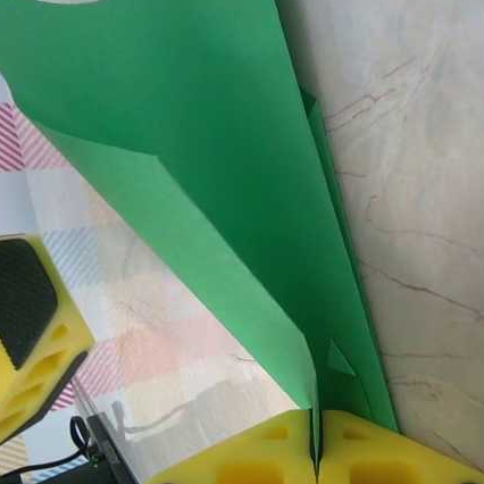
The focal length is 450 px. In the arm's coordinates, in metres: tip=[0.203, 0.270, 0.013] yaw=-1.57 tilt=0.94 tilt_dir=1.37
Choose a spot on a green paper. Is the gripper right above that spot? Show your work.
Green paper: pixel (165, 94)
Spot straight below the gripper: (340, 423)
Gap right in the image ≈ -0.040 m
Gap up in the image ≈ 0.069 m
Image right, in the arm's axes = (cos(yaw), sin(yaw)) = (cos(-1.57), sin(-1.57)) = (0.001, -1.000)
Image up, in the arm's axes = (-sin(yaw), cos(yaw)) = (1.000, 0.001)
Move = gap right * image right + gap up * image up = -0.040 * (0.001, -1.000) + 0.069 * (1.000, 0.001) = (0.069, 0.040) m
New position = tip + move = (0.203, 0.270) + (0.069, 0.040) = (0.272, 0.310) m
Distance to move = sqrt(0.069^2 + 0.040^2) = 0.080 m
Lined up (within 0.02 m)? 0.080 >= 0.02, so no
